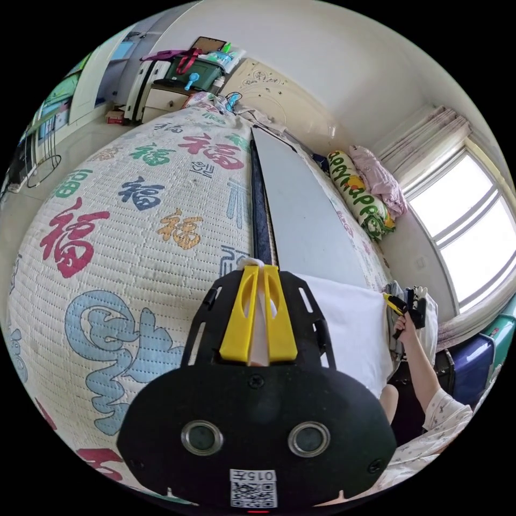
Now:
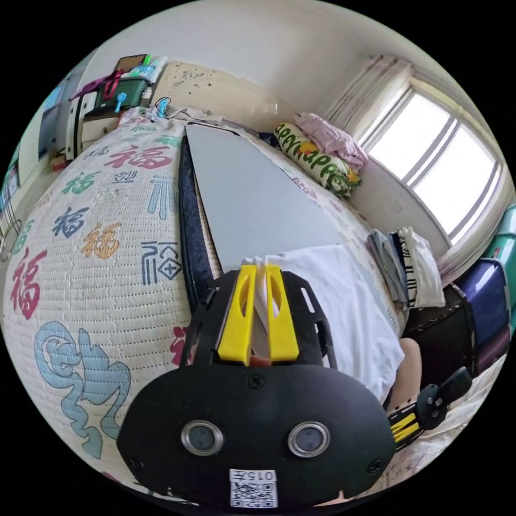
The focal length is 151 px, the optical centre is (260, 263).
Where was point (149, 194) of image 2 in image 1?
[227, 198]
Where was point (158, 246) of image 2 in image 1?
[235, 253]
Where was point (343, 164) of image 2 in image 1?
[383, 208]
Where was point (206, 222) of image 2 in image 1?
[273, 243]
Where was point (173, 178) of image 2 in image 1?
[246, 186]
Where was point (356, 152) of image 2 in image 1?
[398, 200]
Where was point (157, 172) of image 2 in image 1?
[232, 175]
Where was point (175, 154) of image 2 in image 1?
[246, 159]
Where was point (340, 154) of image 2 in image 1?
[384, 198]
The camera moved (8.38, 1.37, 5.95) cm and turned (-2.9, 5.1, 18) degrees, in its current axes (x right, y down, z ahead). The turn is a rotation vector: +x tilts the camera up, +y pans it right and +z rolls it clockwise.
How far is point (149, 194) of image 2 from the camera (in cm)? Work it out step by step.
Same point in image 1: (227, 198)
Lens distortion: too large to triangulate
Estimated depth ≈ 24.5 cm
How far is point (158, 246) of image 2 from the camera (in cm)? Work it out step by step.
Same point in image 1: (235, 253)
Lens distortion: too large to triangulate
Estimated depth ≈ 20.0 cm
